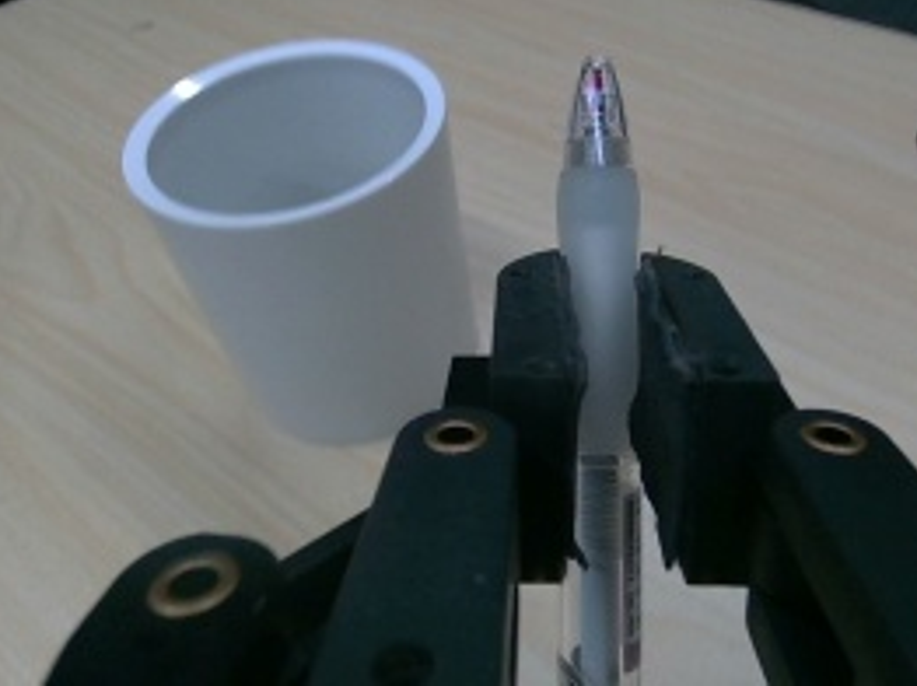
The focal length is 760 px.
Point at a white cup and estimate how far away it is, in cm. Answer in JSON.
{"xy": [309, 250], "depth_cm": 18.5}
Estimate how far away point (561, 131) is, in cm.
36.1
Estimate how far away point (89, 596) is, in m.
0.213
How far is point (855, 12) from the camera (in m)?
1.698
